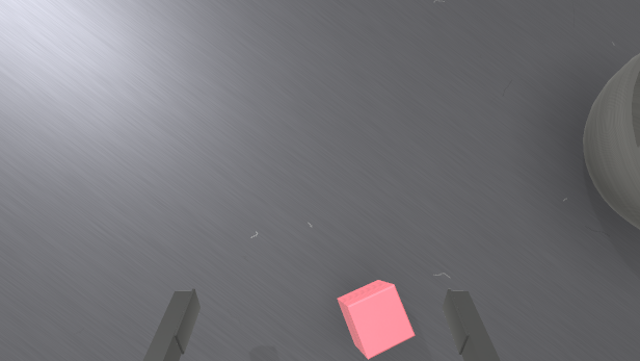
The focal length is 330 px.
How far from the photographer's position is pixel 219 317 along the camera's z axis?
5.97 inches

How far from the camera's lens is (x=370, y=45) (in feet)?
0.636

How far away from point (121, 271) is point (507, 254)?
0.648 feet

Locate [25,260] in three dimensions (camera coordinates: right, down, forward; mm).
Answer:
(-130, 35, 144)

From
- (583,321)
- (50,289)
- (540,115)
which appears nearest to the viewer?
(50,289)

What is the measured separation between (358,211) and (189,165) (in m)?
0.089

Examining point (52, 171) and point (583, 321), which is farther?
point (583, 321)

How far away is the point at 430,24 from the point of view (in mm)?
204

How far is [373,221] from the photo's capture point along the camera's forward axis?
173 mm

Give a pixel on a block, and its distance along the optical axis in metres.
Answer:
[375, 317], 0.140 metres

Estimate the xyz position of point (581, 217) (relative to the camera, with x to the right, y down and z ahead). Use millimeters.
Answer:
(154, 22, 193)

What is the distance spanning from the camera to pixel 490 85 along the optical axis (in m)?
0.202

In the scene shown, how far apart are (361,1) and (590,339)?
232 mm

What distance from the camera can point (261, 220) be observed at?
0.164m

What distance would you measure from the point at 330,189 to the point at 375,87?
0.066 m

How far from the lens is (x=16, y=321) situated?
0.456 ft

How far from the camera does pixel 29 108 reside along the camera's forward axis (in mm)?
157

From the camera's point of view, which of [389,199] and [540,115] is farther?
[540,115]
